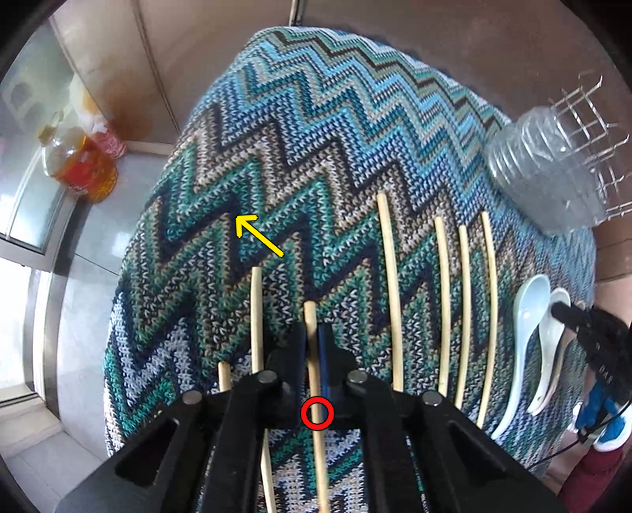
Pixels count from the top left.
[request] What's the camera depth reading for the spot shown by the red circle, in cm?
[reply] 11.6
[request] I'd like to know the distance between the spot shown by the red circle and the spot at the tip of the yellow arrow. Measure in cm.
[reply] 11.7
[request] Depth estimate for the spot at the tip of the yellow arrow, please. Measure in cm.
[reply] 12.7
